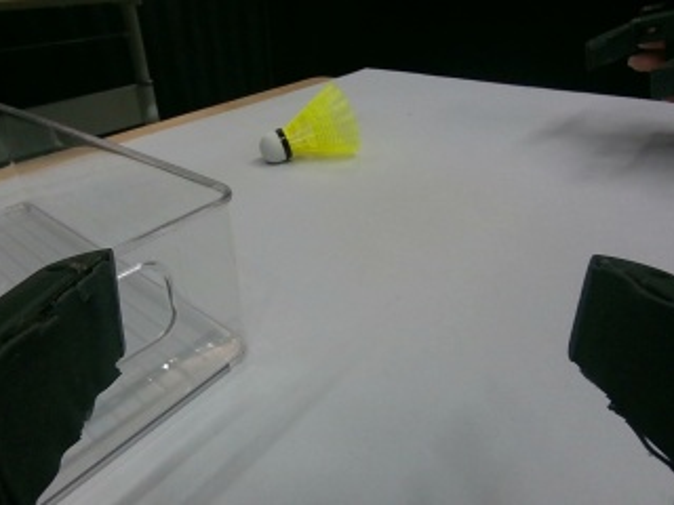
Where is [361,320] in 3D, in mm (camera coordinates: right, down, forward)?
(11, 33, 224)

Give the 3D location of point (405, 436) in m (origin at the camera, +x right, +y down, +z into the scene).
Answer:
(0.025, 0.068, 0.171)

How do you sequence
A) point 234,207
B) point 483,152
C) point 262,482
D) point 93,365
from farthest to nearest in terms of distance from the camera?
point 483,152 → point 234,207 → point 262,482 → point 93,365

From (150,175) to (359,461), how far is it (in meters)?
0.144

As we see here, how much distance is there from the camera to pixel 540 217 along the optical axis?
319mm

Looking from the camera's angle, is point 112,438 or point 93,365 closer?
point 93,365

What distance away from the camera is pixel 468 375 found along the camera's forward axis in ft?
0.649

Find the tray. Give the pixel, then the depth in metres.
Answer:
(205, 211), 0.153 metres

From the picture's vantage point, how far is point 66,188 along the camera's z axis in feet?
0.876

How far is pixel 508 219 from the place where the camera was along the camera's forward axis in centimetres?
31.5

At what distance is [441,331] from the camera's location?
221 mm

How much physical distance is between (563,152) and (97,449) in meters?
0.426

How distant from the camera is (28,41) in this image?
1687 mm

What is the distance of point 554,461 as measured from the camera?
0.544 feet

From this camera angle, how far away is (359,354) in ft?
0.674

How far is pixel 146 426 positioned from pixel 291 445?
5.6 centimetres

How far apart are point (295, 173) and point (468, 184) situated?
138 mm

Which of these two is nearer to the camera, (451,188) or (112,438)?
(112,438)
